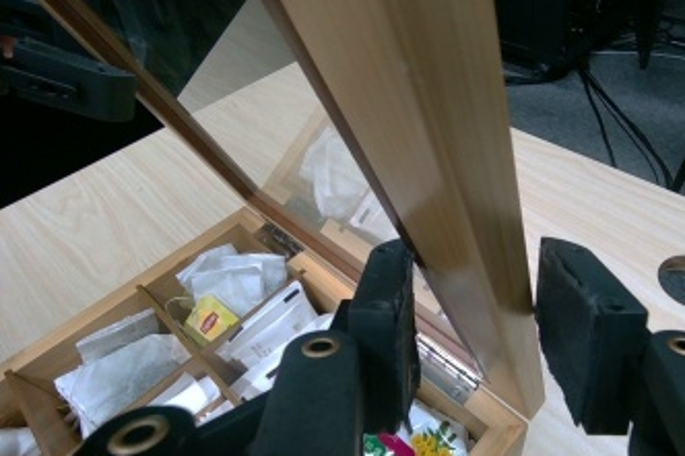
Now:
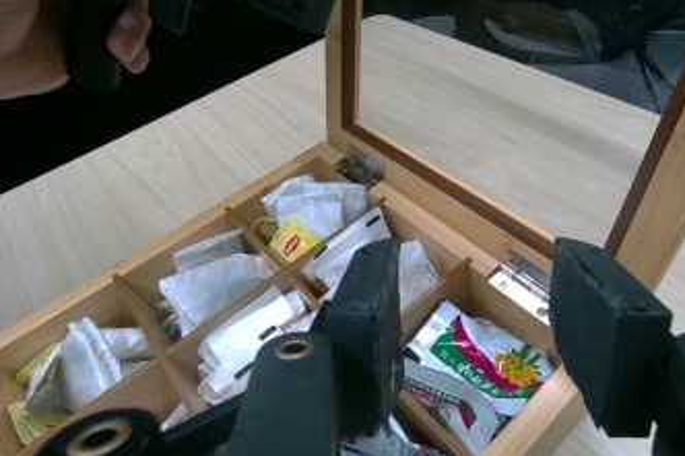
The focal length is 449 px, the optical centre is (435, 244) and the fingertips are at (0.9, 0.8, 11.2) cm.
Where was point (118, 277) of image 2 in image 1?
[11, 373]
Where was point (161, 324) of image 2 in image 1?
[64, 419]
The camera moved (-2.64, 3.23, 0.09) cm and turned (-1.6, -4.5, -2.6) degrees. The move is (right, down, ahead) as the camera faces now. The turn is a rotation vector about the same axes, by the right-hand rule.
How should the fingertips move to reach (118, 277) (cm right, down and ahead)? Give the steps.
Same point in image 1: (11, 373)
Lens distortion: small
With the camera's turn undone = (11, 373) rotated by (1.6, 4.5, 2.6) degrees = (71, 334)
Shift in y = 334 - 277 = 57 px
Pixels from centre = 334 - 244 = 90 px
Depth = (focal length * move down - pixels from centre * move ahead) / shift = (449 * 3.23 - 90 * 0.09) / 57 = (1450.27 - 8.1) / 57 = 1442.17 / 57 = 25.3 cm
Right of the camera = (x - centre x) * depth / focal length = (118 - 435) * 25.3 / 449 = -17.9 cm
Down from the camera = (y - centre y) * depth / focal length = (277 - 244) * 25.3 / 449 = 1.9 cm
Offset = (right, down, depth) - fingertips = (-17.9, 1.9, 25.3) - (0.9, 0.8, 11.2) = (-18.8, 1.1, 14.1) cm
Between the fingers? no
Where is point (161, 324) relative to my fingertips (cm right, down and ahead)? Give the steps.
Same point in image 1: (64, 419)
Lens distortion: small
With the camera's turn undone = (64, 419) rotated by (1.6, 4.5, 2.6) degrees = (116, 380)
Shift in y = 380 - 324 = 56 px
Pixels from centre = 380 - 244 = 136 px
Depth = (focal length * move down - pixels from centre * move ahead) / shift = (449 * 3.23 - 136 * 0.09) / 56 = (1450.27 - 12.24) / 56 = 1438.03 / 56 = 25.7 cm
Right of the camera ~ -15.8 cm
Down from the camera ~ 4.7 cm
Offset = (right, down, depth) - fingertips = (-15.8, 4.7, 25.7) - (0.9, 0.8, 11.2) = (-16.7, 3.9, 14.5) cm
Between the fingers? no
